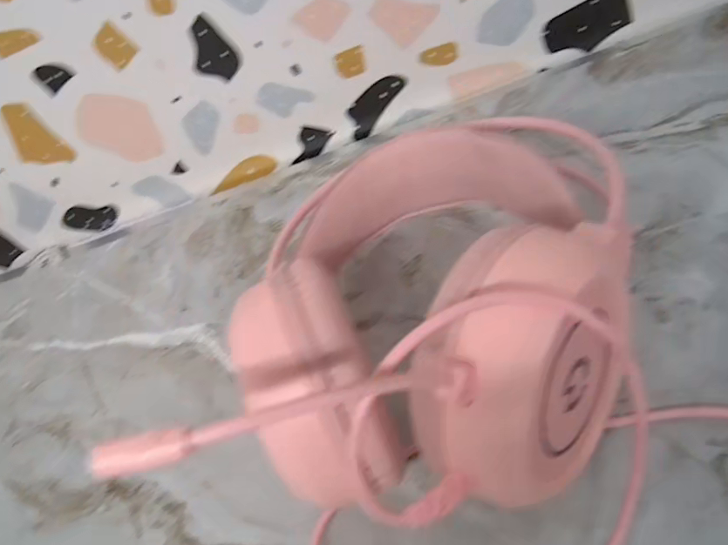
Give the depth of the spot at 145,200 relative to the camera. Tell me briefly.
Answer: About 48.3 cm.
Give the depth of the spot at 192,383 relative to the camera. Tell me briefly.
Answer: About 34.5 cm.
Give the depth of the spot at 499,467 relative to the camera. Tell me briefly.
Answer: About 19.5 cm.
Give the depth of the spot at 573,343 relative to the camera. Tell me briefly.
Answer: About 20.1 cm.
